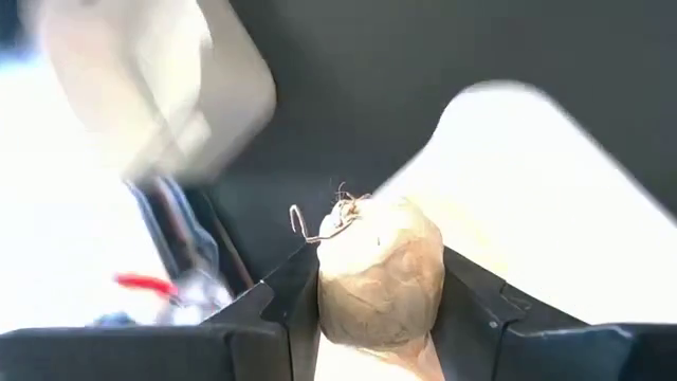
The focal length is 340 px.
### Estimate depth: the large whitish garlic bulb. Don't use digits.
three inches

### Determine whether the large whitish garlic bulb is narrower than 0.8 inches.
no

